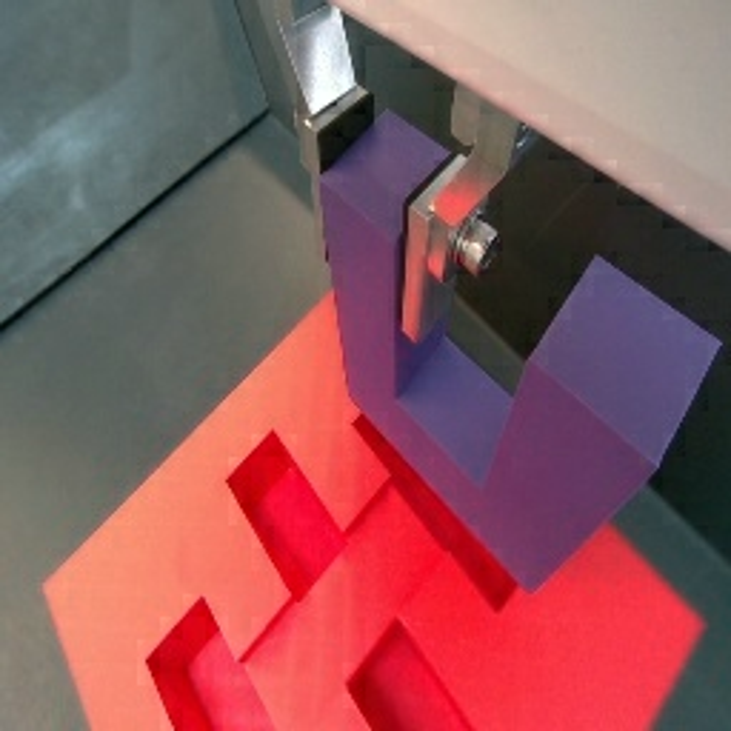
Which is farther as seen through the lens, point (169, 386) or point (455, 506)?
point (169, 386)

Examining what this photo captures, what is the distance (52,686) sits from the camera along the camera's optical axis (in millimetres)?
264

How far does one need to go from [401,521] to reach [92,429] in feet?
0.789

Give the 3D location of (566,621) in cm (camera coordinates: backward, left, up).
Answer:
(-20.3, -9.6, -8.8)

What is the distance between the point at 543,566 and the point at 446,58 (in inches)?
5.35

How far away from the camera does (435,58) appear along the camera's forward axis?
80mm

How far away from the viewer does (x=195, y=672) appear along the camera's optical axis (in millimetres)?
250

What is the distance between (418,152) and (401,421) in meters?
0.086

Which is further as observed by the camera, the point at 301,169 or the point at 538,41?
the point at 301,169

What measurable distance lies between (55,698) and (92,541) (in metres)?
0.086

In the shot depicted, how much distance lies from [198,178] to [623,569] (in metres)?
0.408

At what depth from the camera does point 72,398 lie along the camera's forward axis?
342mm

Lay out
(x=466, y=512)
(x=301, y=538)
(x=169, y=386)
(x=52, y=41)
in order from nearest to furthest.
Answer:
(x=466, y=512)
(x=301, y=538)
(x=169, y=386)
(x=52, y=41)

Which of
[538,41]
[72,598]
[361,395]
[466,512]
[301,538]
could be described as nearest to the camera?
[538,41]

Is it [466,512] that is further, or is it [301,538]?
[301,538]

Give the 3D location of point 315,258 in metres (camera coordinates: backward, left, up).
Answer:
(-0.372, 0.035, 0.067)

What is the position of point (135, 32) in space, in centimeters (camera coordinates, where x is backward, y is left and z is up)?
(-39.9, 20.1, 22.6)

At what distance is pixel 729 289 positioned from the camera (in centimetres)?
19.8

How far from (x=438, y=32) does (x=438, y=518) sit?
0.226 meters

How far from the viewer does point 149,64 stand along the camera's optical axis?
405mm

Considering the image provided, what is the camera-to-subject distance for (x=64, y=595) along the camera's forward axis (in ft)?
0.756

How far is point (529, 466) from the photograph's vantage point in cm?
13.1

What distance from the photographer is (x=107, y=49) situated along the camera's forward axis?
391mm
